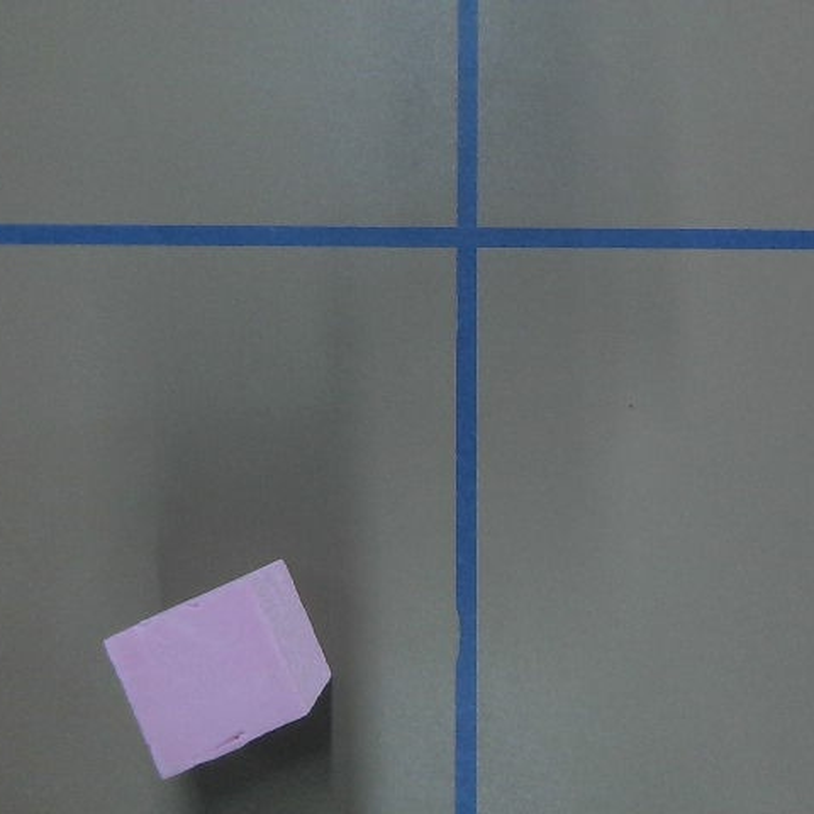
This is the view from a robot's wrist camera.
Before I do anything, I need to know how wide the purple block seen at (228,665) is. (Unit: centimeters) ~8.0 centimeters.
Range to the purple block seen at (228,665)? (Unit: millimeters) ~310 millimeters.
